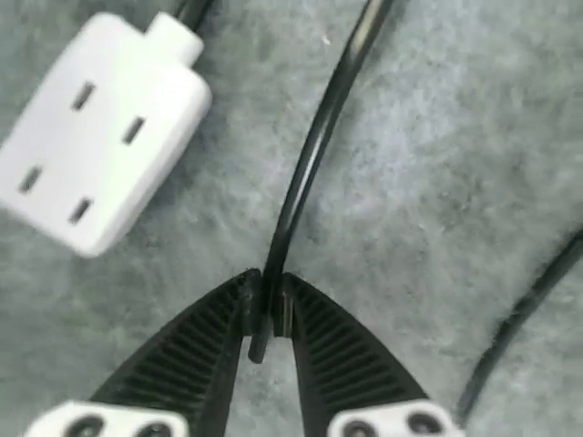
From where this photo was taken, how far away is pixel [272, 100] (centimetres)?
12 cm.
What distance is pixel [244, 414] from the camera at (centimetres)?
15 cm.
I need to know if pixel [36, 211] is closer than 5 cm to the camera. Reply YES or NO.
NO.
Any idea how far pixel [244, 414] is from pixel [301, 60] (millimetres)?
123 mm.
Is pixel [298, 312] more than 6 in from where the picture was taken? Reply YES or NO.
NO.
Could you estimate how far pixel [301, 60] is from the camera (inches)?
5 in.
